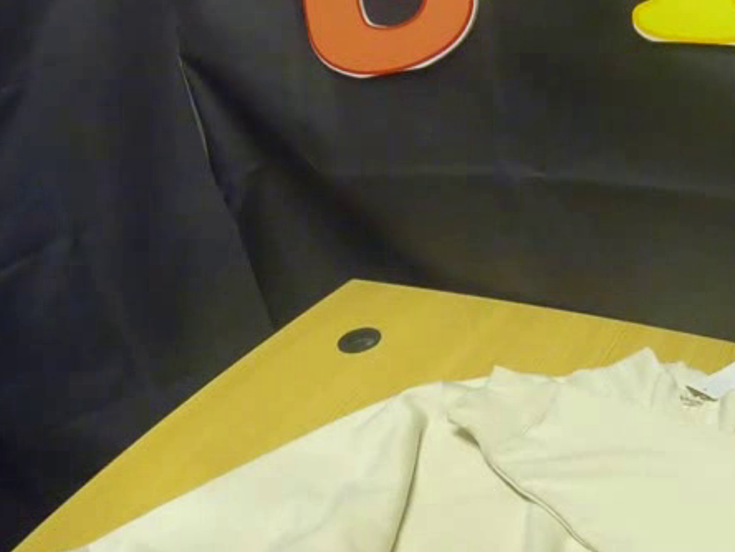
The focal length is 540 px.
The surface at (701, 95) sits 39 cm from the camera.
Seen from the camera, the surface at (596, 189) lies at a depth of 52 cm.
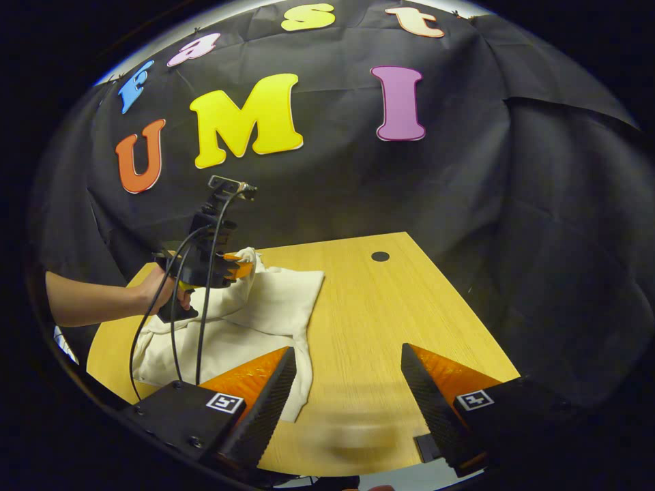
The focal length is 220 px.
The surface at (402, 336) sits 37 cm from the camera.
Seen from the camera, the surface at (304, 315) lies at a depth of 43 cm.
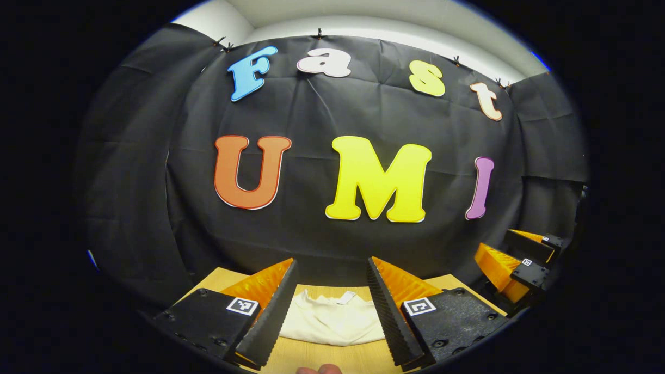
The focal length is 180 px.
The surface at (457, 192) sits 56 cm from the camera.
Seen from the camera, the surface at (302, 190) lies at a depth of 56 cm.
